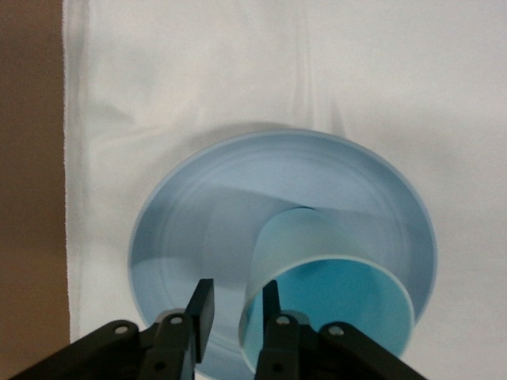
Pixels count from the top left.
### how far from the cup seen at column 333, row 293 are the gripper tips right now
A rough figure will do. Spell it out.
Six centimetres.

### what move, relative to the hand itself, reaches the plate seen at column 198, row 222
A rough figure will do. Spell it out.
Three centimetres to the left, four centimetres up, four centimetres forward.

